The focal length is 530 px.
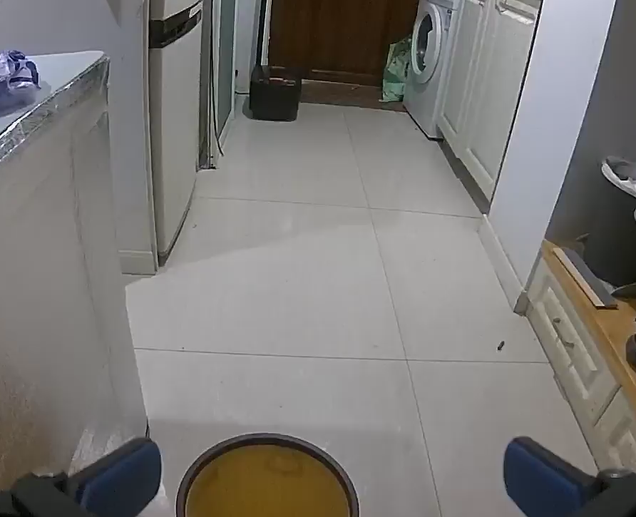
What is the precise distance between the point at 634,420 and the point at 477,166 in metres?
1.311

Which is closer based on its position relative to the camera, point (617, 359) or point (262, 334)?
point (617, 359)

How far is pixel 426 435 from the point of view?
1.104 m

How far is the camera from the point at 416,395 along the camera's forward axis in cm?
120.5

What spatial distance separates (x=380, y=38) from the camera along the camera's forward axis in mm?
3134

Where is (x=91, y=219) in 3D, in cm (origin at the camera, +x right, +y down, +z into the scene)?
(-29.4, -5.6, 64.7)

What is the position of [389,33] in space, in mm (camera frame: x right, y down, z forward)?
(435, -1427, 3115)

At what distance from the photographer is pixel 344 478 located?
703 mm

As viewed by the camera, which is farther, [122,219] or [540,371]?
[122,219]

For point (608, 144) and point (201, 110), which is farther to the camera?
point (201, 110)

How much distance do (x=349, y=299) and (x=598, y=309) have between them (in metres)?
0.679

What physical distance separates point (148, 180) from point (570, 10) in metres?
1.238

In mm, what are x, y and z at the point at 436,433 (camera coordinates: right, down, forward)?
(261, 386, 1110)

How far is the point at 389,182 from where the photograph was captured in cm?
217.9

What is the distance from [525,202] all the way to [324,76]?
207.7cm

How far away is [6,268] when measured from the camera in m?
0.417

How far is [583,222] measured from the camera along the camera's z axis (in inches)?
52.35

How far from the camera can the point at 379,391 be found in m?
1.207

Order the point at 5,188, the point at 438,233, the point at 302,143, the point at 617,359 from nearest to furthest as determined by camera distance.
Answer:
1. the point at 5,188
2. the point at 617,359
3. the point at 438,233
4. the point at 302,143

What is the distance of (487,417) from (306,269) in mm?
697

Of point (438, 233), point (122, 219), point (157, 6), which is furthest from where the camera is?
point (438, 233)

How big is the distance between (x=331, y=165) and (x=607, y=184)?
129.8cm

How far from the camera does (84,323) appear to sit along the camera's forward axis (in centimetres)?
63.0
